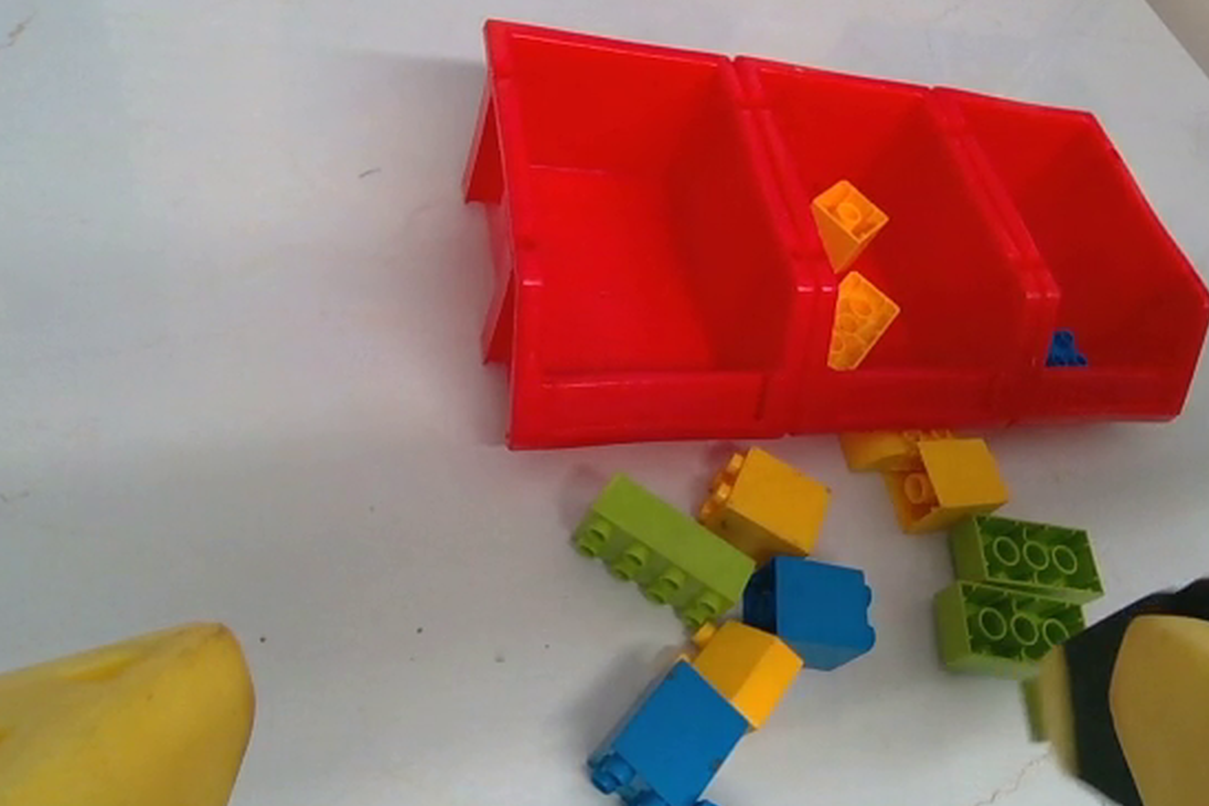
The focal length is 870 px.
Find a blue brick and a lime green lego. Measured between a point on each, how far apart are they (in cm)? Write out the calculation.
Blue brick: at (671, 743), depth ≈ 27.8 cm
Lime green lego: at (1004, 553), depth ≈ 38.6 cm
Gap in the image plane ≈ 15.4 cm
Depth gap = 38.6 - 27.8 = 10.8 cm
Total distance = √(gap in the image plane² + depth gap²) = √(15.4² + 10.8²) = 18.8 cm
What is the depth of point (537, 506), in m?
0.341
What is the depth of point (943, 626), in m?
0.364
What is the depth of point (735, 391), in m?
0.350
